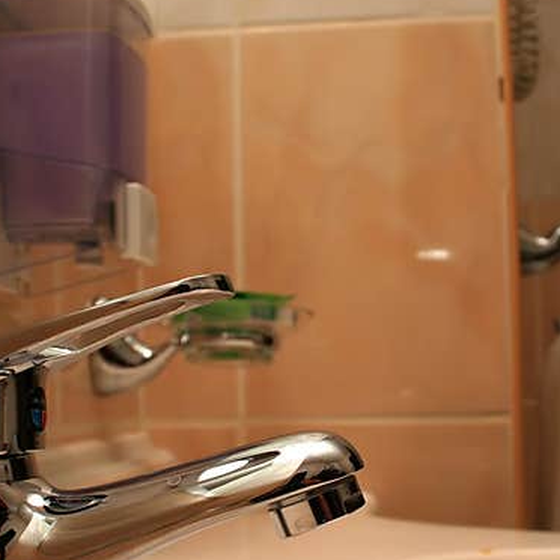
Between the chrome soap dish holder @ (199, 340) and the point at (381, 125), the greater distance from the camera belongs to the point at (381, 125).
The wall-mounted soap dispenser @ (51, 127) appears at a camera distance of 59cm.
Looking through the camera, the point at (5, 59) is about 59cm away.
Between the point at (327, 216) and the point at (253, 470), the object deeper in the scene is the point at (327, 216).
